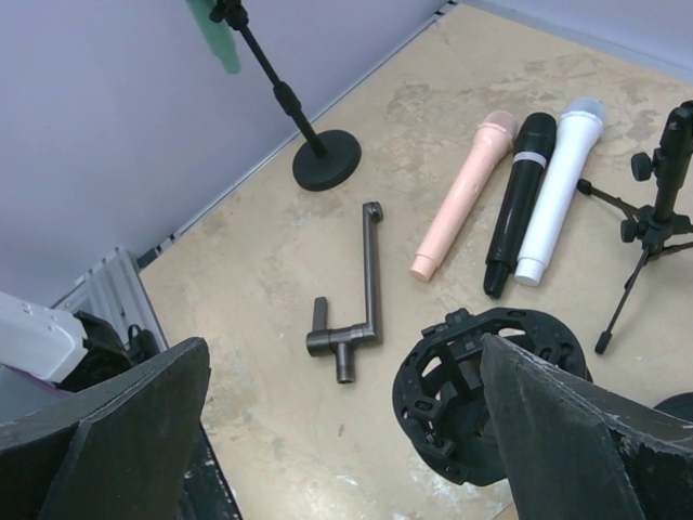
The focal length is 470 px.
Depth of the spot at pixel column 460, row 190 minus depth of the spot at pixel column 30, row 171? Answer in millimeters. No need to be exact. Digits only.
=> -107
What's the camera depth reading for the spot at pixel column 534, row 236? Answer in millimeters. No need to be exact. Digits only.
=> 491
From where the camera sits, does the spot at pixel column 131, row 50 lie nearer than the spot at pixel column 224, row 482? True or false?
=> false
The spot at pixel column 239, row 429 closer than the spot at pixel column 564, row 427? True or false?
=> false
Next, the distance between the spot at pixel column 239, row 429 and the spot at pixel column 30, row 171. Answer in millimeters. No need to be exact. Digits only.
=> 472
